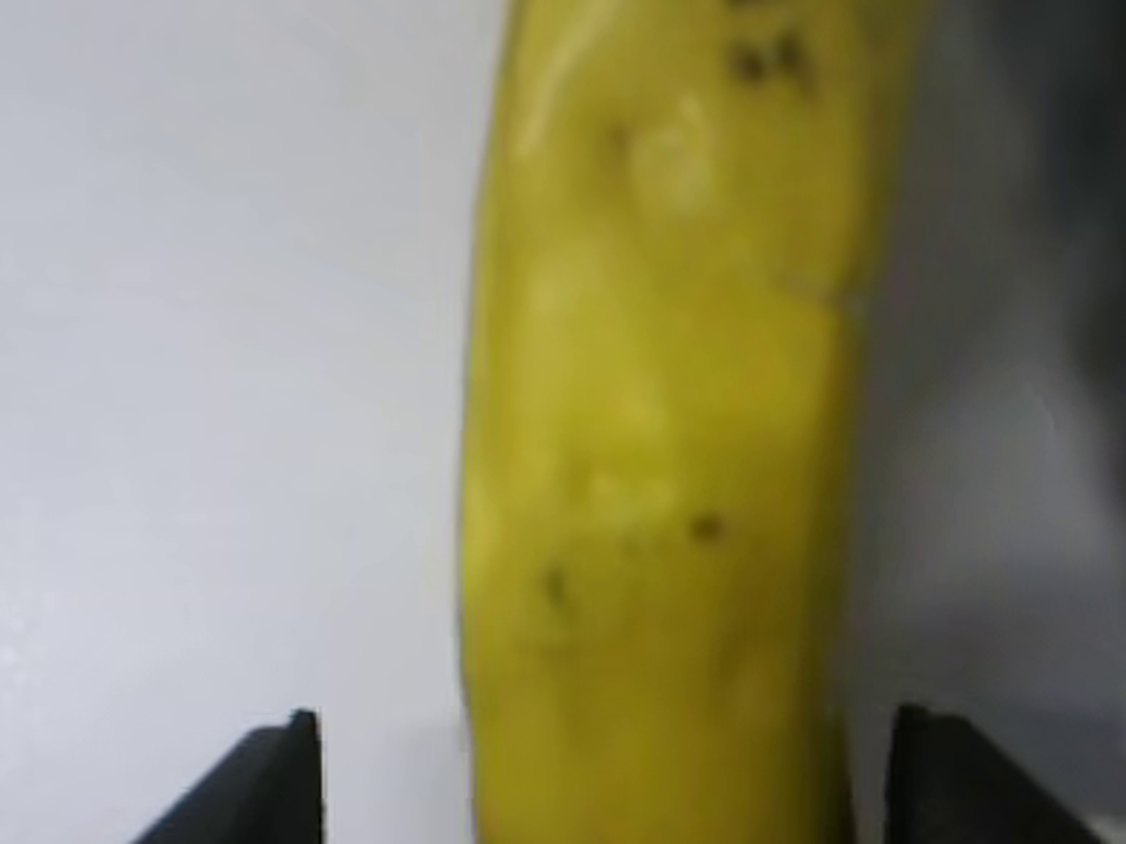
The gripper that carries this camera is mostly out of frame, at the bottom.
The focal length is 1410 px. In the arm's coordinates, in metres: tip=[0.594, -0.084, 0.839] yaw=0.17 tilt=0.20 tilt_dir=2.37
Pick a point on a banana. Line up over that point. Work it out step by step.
Banana: pixel (713, 35)
Spot straight below the gripper: (596, 811)
Offset right in the picture ≈ 0.009 m
Offset up in the picture ≈ 0.062 m
Picture right, in the arm's axes = (cos(yaw), sin(yaw)) = (cos(0.17), sin(0.17)) = (0.986, 0.169)
Picture up, in the arm's axes = (-sin(yaw), cos(yaw)) = (-0.169, 0.986)
Move = offset right × picture right + offset up × picture up = 0.009 × (0.986, 0.169) + 0.062 × (-0.169, 0.986) = (-0.002, 0.063) m
Target = tip + move = (0.594, -0.084) + (-0.002, 0.063) = (0.592, -0.021) m
Length of the move = √((-0.002)² + 0.063²) = 0.063 m
Already lined up (within 0.02 m)? 0.063 ≥ 0.02, so no
